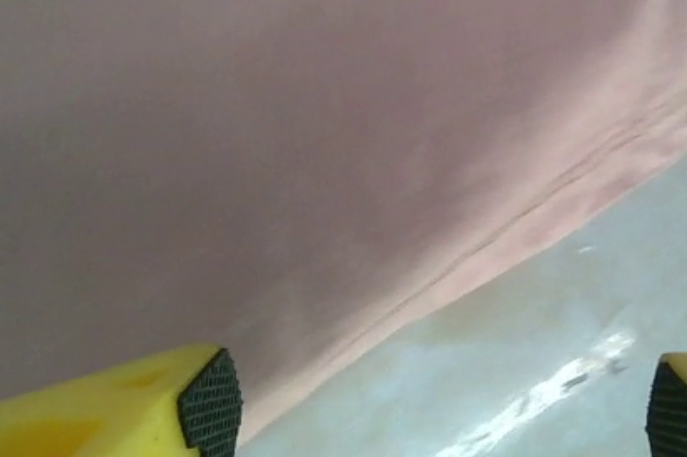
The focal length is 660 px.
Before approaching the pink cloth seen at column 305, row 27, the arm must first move 1.6 inches left and 0.7 inches up.
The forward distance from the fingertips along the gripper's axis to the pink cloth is 4.6 inches.
